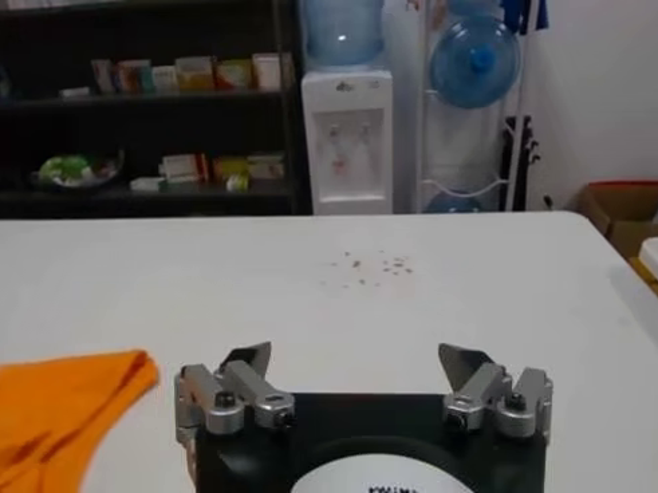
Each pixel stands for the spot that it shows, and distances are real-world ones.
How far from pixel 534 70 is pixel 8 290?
5.942ft

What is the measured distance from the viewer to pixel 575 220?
634mm

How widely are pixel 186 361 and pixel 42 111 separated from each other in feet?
6.533

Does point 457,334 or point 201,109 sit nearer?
point 457,334

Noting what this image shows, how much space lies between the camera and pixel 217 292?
54.5 cm

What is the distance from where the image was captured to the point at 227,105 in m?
1.827

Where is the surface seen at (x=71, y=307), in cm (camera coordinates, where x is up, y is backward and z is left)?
(-7.5, -53.9, 31.6)

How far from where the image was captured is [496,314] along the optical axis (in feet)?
1.537

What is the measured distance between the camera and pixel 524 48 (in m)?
1.341

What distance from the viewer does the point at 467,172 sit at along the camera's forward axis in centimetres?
190.1

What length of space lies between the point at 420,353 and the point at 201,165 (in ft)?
5.433

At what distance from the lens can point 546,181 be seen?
190.0 cm

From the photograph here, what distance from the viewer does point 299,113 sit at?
5.824 feet

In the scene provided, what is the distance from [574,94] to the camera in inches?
67.75

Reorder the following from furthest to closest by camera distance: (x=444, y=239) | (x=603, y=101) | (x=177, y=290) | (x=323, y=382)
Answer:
(x=603, y=101) → (x=444, y=239) → (x=177, y=290) → (x=323, y=382)

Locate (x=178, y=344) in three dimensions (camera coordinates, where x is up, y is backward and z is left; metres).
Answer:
(-0.104, -0.464, 0.158)

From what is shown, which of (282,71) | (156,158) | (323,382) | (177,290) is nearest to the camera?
(323,382)

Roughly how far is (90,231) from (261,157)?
1.167m

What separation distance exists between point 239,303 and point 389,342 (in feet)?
0.614

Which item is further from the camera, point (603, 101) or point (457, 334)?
point (603, 101)

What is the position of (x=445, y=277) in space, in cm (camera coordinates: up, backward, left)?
(-3.9, -53.7, -14.3)

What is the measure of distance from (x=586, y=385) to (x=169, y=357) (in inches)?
15.53

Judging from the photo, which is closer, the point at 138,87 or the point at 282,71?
the point at 282,71
